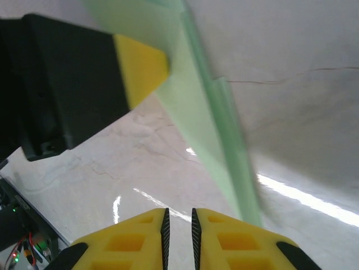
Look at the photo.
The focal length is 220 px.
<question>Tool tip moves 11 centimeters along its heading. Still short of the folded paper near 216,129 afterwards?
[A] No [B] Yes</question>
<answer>A</answer>
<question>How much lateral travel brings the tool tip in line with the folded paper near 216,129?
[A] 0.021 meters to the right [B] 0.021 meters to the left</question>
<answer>A</answer>
